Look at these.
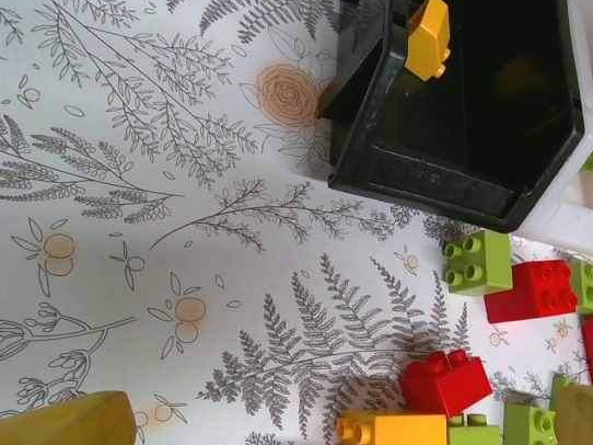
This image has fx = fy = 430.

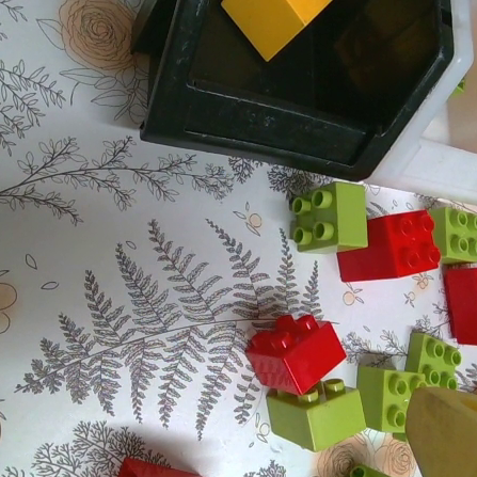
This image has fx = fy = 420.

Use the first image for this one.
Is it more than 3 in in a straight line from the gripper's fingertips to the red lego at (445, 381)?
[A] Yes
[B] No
[A] Yes
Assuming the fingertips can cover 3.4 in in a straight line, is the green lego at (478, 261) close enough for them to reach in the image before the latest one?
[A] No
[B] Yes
[A] No
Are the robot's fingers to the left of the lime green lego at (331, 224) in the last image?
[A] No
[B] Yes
[B] Yes
